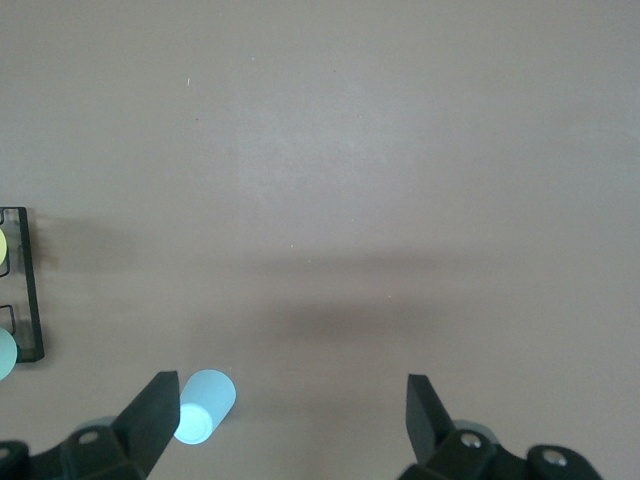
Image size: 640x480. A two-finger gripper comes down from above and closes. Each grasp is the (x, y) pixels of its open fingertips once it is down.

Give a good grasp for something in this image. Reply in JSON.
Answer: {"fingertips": [[179, 395], [229, 422]]}

